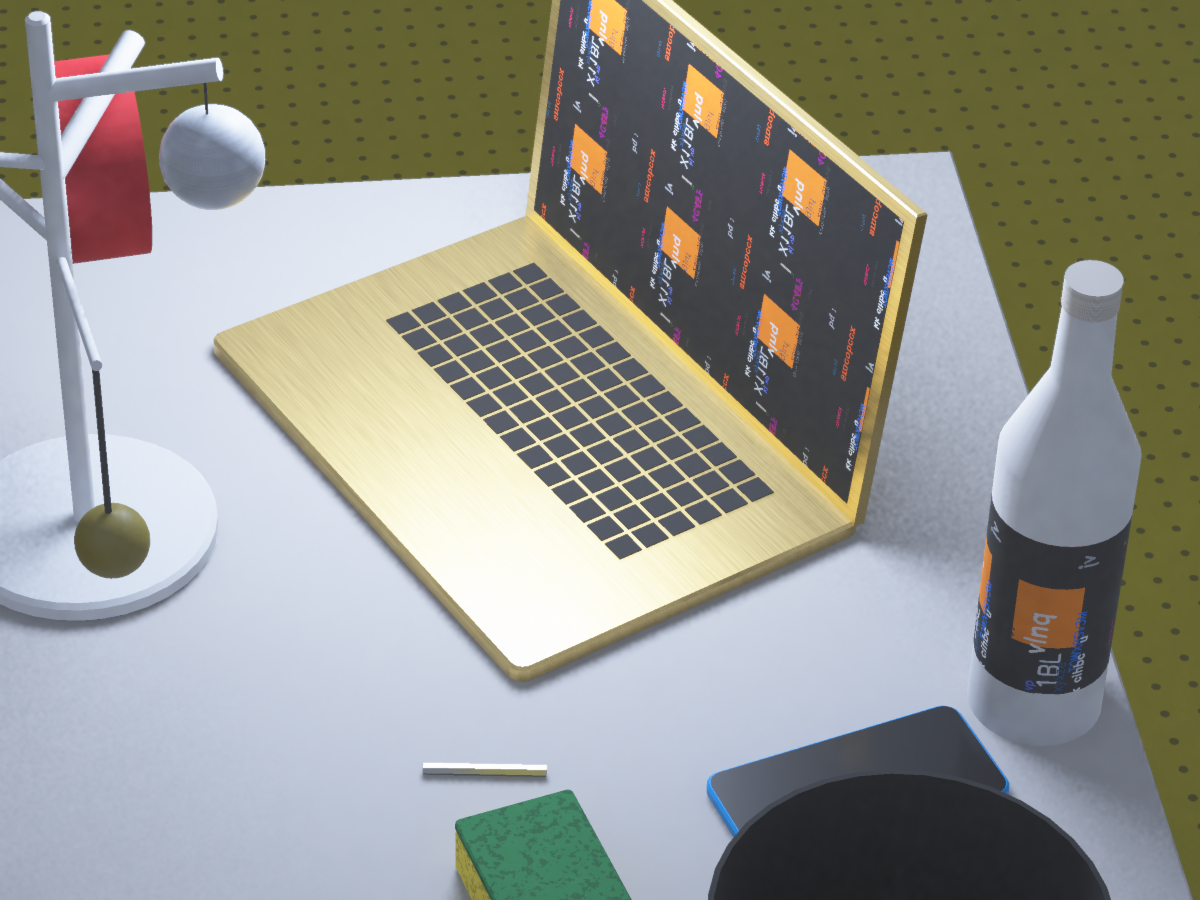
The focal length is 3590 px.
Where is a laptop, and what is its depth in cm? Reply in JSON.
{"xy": [615, 352], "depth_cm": 223.7}
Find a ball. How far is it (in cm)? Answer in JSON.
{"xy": [212, 157], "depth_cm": 190.3}
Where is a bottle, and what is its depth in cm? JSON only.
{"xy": [1058, 532], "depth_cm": 189.9}
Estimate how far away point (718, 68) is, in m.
2.11
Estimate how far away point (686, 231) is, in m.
2.19
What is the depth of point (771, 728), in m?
2.01
